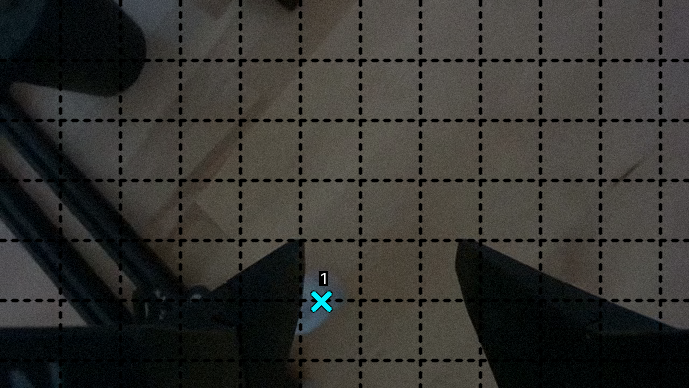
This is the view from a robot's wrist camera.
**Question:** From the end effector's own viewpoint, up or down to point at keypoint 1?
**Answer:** Shift down, then it points at keypoint 1.

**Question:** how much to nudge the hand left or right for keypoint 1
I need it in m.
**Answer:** Should be 0.027 meters left.

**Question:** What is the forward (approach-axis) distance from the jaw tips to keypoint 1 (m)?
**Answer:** Looks like 0.086 meters.

